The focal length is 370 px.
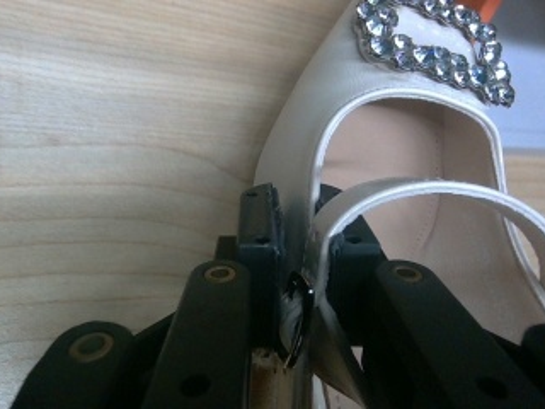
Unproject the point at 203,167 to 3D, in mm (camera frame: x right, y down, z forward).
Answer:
(-25, -13, 135)

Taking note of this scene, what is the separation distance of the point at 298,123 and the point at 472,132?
0.262ft

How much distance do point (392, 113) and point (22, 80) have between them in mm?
142

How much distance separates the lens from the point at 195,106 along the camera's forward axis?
0.137 m

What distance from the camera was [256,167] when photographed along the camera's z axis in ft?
0.468

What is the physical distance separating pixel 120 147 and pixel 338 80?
0.077m

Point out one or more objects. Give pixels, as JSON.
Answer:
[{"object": "strap", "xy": [440, 188]}]

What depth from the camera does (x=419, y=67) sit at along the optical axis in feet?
0.431

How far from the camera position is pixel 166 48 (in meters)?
0.136

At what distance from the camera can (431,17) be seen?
142 mm

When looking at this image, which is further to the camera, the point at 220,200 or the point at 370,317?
the point at 220,200

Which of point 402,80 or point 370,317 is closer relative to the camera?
point 370,317

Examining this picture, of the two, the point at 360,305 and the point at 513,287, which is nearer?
the point at 360,305

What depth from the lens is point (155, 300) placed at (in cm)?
12.1

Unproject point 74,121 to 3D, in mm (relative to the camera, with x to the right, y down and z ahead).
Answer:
(-65, -27, 119)

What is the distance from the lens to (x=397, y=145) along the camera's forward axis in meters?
0.165

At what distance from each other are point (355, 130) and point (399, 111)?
0.085 feet

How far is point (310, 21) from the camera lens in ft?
0.545
